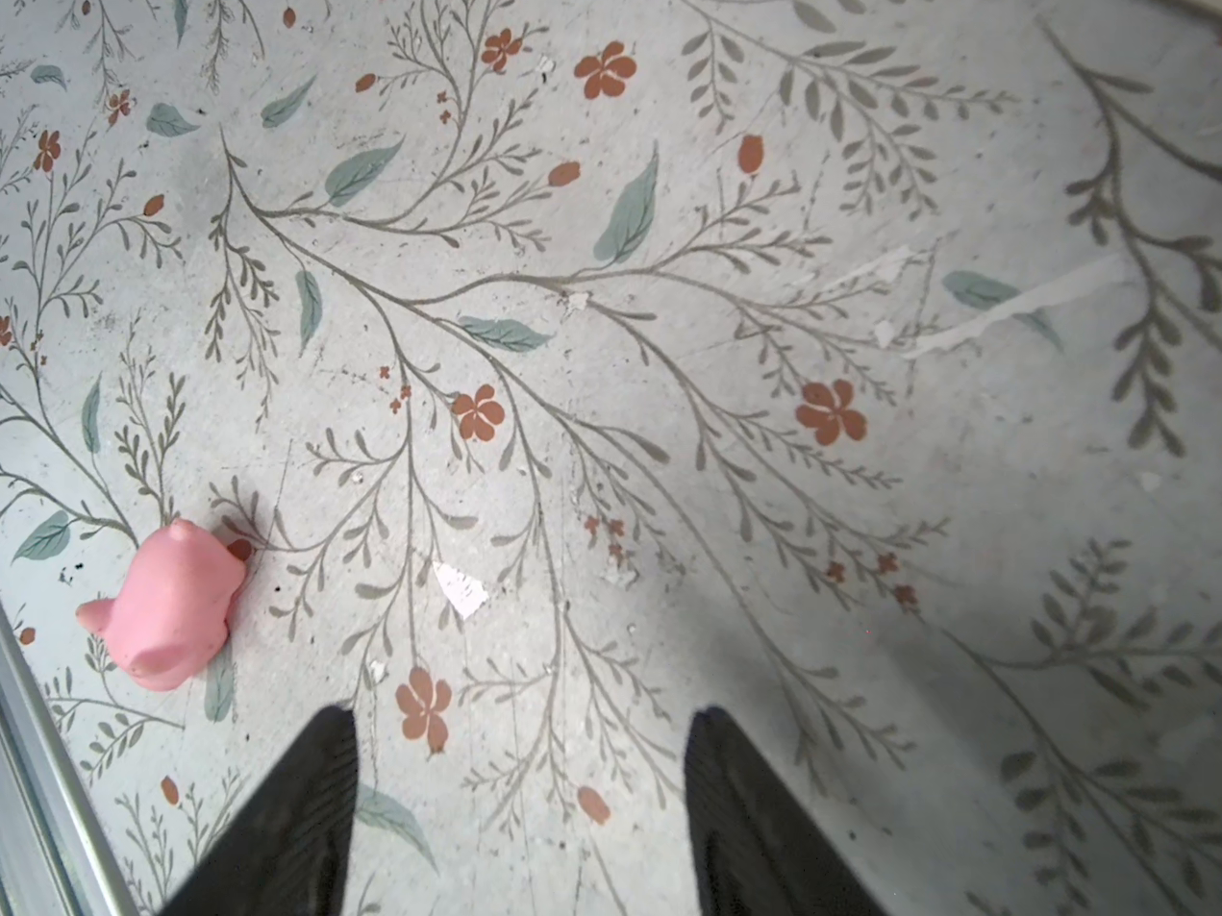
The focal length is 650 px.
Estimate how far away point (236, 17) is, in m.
0.25
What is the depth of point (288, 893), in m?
0.07
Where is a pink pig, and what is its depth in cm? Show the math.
Position in the image: (162, 625)
Opposite edges: (130, 564), (218, 650)
Apparent size = sqrt((218 - 130)**2 + (650 - 564)**2) = 123 px
Real size ~ 3.4 cm
Depth = focal length * real size / apparent size = 650 * 3.4 / 123 = 18.0 cm
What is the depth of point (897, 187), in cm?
14.6
